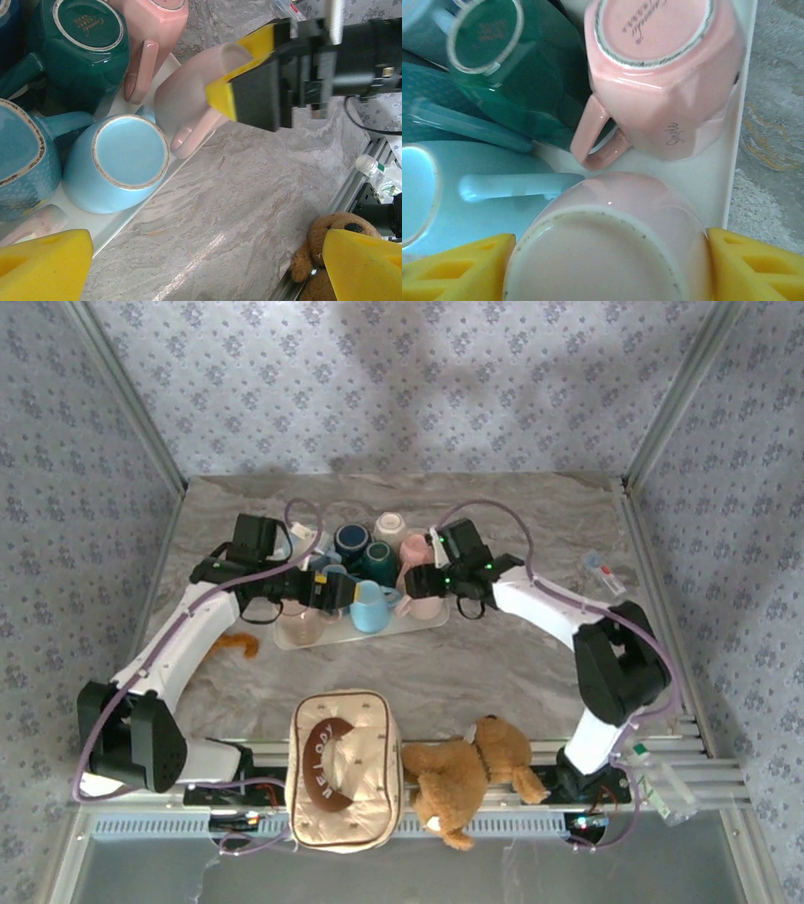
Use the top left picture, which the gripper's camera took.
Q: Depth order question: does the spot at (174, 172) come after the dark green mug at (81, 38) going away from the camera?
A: Yes
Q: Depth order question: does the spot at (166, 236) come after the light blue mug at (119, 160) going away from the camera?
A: Yes
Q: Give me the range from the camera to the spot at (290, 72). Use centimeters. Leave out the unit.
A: 17.2
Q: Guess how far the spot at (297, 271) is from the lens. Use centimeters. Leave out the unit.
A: 37.6
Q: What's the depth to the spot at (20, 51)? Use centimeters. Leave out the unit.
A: 19.6
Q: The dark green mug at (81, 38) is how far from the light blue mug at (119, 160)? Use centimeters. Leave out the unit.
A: 8.9
